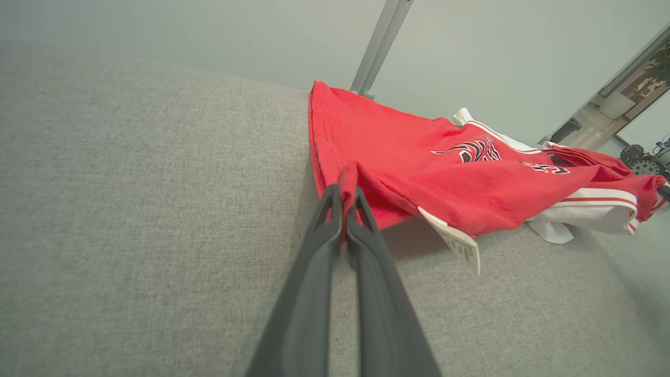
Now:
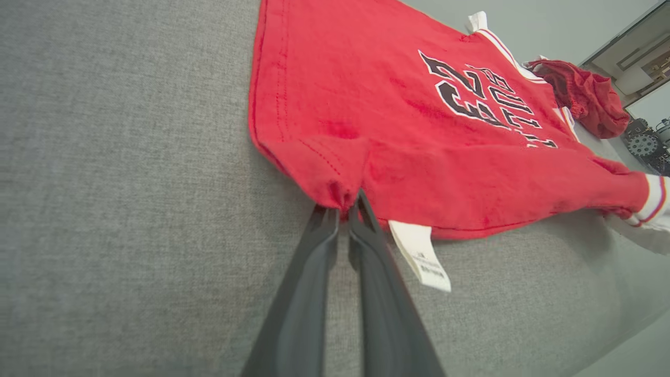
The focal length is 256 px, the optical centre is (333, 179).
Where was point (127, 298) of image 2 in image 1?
out of view
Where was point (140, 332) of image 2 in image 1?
out of view
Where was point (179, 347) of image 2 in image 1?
out of view
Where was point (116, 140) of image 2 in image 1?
out of view
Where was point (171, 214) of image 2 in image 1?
out of view
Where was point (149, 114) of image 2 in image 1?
out of view
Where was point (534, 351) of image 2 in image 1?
out of view
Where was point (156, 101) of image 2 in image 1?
out of view
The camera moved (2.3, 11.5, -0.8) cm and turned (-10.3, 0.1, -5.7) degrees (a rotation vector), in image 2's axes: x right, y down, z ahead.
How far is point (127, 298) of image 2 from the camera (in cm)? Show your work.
In image 1: out of view, so can't triangulate
Depth by eye: about 8.7 cm
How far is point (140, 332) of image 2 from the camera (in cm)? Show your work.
In image 1: out of view, so can't triangulate
Depth by eye: about 8.5 cm
